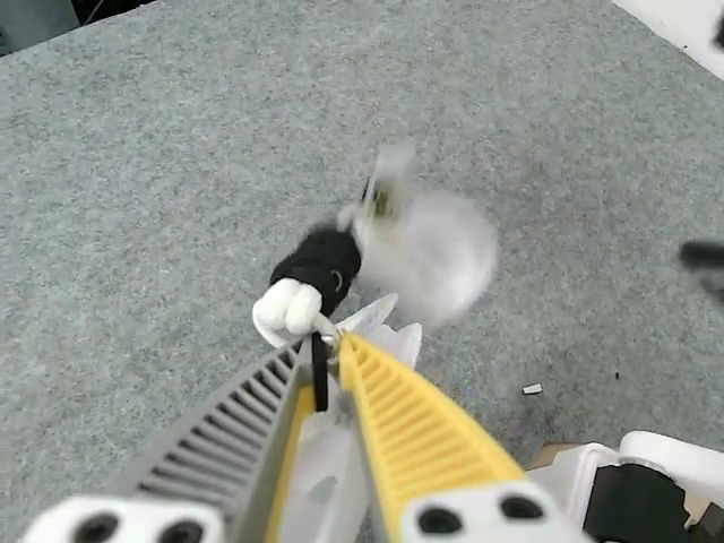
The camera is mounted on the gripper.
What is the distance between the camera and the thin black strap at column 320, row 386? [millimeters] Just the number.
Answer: 124
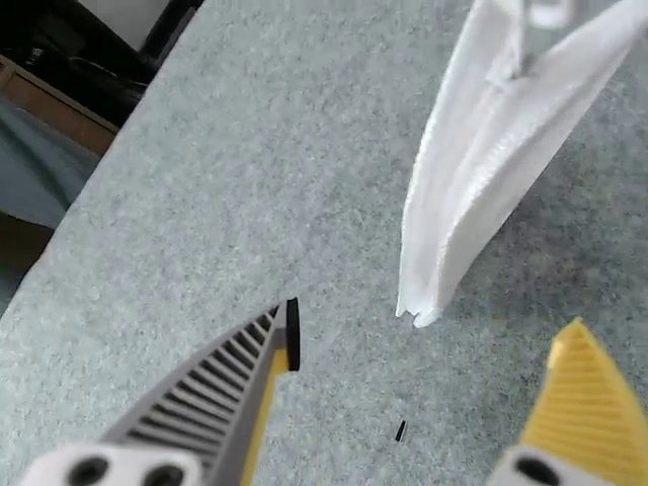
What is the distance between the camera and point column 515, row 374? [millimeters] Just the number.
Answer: 275
